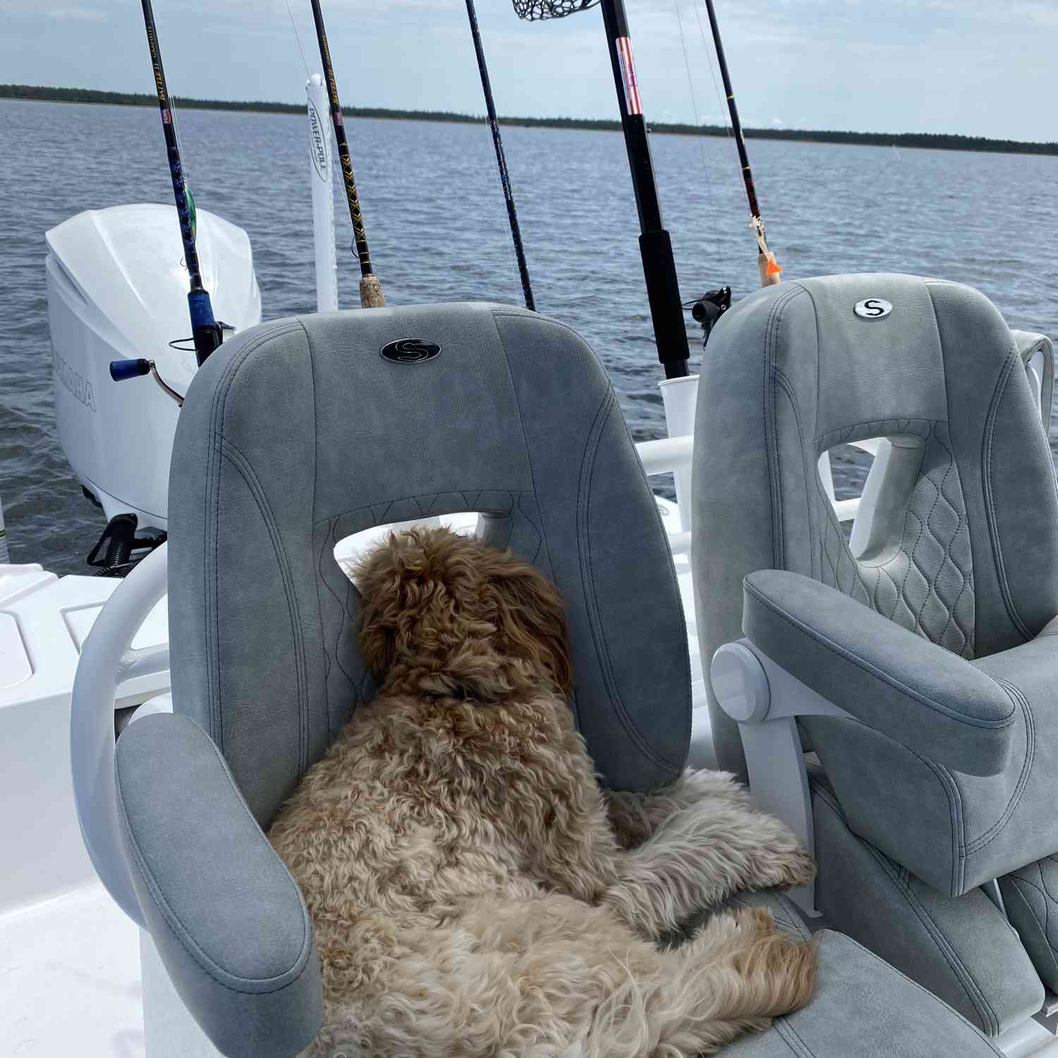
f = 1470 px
the seat backrest at (385, 465) width: 0.53 m
grip width for the seat armrest at (880, 671): 0.10 m
closer one (the seat backrest at (385, 465), the white outboard motor at (133, 321)): the seat backrest
estimated width of the white outboard motor at (133, 321): 0.52 m
